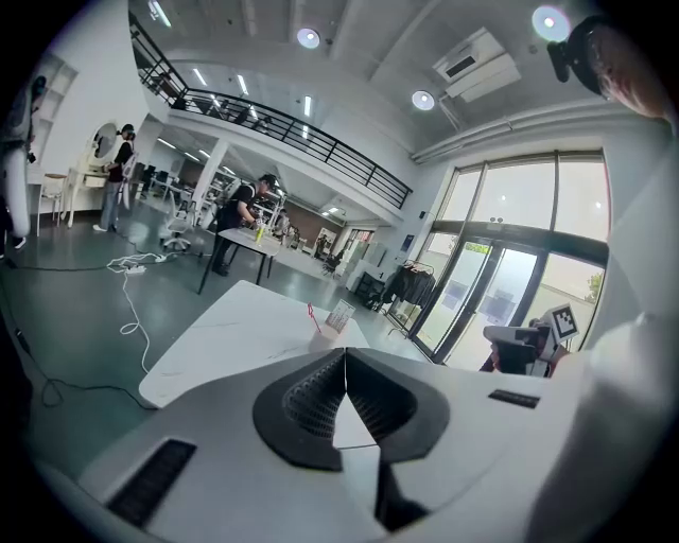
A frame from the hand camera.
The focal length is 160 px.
Operator: Which object lies further away from the lens, the spot at (x=282, y=340) or the spot at (x=451, y=321)?
A: the spot at (x=451, y=321)
B: the spot at (x=282, y=340)
Robot: A: the spot at (x=451, y=321)
Operator: Which object lies further away from the lens, the spot at (x=420, y=264) or the spot at (x=419, y=286)?
A: the spot at (x=419, y=286)
B: the spot at (x=420, y=264)
Robot: B: the spot at (x=420, y=264)
Operator: Which object lies further away from the lens, the spot at (x=444, y=222) or the spot at (x=396, y=154)?
A: the spot at (x=444, y=222)
B: the spot at (x=396, y=154)
Robot: B: the spot at (x=396, y=154)
Operator: distance camera the spot at (x=412, y=267)
A: 10.4 feet
B: 6.1 feet
Robot: A: 10.4 feet
Operator: How far off is the spot at (x=412, y=267) from the spot at (x=420, y=264)?
A: 0.6 feet
B: 1.1 feet
Robot: B: 1.1 feet
